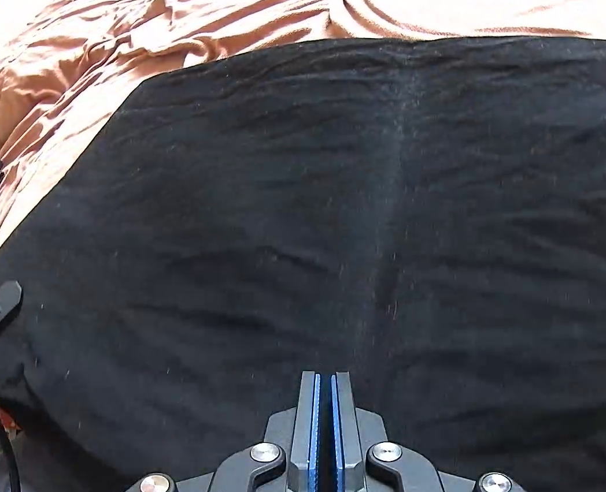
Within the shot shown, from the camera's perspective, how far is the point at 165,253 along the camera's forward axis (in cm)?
15.8

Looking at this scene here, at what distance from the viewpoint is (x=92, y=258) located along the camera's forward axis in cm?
17.4

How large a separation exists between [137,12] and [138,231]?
1.841 ft

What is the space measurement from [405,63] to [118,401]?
21.1 centimetres

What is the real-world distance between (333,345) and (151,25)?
1.845 ft

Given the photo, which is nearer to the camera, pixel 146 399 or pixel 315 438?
pixel 315 438

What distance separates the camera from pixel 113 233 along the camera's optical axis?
17.9cm

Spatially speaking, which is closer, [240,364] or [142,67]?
[240,364]

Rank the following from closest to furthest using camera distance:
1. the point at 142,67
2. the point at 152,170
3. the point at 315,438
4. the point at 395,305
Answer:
the point at 315,438, the point at 395,305, the point at 152,170, the point at 142,67

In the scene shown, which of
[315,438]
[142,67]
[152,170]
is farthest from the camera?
[142,67]

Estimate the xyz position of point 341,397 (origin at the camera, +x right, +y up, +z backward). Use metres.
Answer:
(0.010, -0.040, -0.092)

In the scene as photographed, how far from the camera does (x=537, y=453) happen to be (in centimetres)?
7.7

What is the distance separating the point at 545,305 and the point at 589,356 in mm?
23

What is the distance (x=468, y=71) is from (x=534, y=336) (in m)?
0.133

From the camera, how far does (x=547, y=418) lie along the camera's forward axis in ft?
0.261

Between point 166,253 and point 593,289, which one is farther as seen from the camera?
point 166,253

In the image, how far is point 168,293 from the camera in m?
0.147

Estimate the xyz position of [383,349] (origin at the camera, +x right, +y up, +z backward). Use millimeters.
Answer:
(25, -33, -112)

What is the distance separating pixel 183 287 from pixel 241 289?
28mm

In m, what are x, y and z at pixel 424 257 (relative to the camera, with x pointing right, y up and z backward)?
(0.042, -0.004, -0.122)

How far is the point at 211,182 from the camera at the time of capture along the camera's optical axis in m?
0.174

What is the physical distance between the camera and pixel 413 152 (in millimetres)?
144

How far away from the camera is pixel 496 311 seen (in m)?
0.103
